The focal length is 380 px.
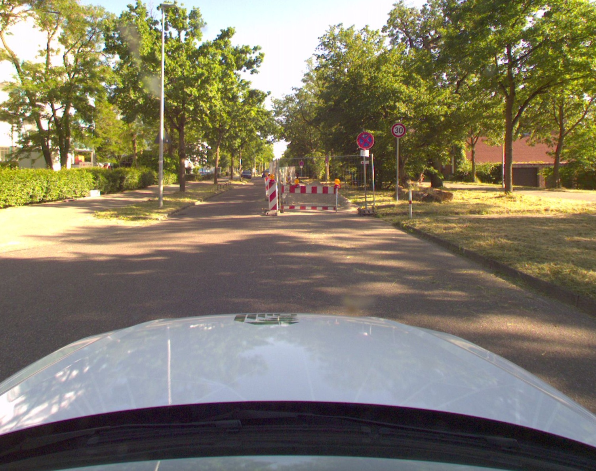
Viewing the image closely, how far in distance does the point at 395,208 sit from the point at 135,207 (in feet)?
33.7

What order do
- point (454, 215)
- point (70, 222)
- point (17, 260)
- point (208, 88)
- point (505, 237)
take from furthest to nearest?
point (208, 88)
point (454, 215)
point (70, 222)
point (505, 237)
point (17, 260)

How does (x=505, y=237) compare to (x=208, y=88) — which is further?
(x=208, y=88)

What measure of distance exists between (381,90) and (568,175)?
1658cm

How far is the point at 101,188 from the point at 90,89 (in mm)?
6712

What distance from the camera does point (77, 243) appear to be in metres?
8.66

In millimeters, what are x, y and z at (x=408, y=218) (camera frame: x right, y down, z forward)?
(3024, -517, 11282)

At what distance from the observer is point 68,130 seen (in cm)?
2297

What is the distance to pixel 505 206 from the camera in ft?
45.8

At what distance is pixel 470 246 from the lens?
7538 millimetres

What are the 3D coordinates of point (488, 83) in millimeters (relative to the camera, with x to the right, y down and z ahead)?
(8919, -7103, 18158)

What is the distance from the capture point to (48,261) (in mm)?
6829

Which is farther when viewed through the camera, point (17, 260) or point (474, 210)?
point (474, 210)

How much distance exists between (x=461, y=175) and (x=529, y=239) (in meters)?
37.5

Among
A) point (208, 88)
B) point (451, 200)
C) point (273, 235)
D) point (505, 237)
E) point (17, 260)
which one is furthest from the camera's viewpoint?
point (208, 88)

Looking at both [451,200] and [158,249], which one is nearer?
[158,249]

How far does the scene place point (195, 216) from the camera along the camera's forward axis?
13.9 metres

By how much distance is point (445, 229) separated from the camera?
9.56 meters

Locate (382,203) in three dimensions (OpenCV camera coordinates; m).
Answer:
(3.27, -1.33, 15.70)

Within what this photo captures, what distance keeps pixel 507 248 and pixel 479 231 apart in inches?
73.3

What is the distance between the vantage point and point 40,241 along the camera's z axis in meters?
8.87

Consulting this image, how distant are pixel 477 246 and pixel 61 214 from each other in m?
13.1

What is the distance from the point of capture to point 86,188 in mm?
19457
